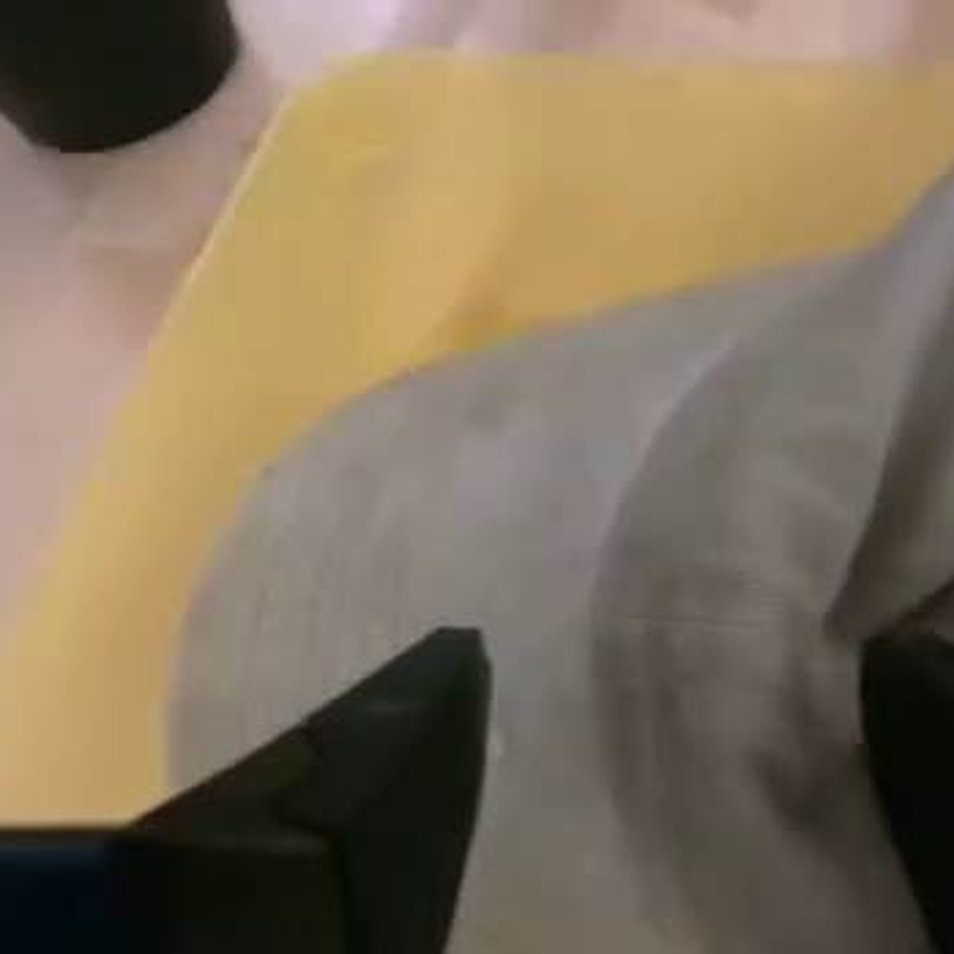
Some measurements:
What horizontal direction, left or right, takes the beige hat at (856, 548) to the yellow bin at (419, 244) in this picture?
Left
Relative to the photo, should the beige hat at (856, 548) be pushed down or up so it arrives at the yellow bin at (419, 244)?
Up
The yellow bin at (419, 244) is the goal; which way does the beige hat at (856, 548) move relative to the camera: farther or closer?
Farther
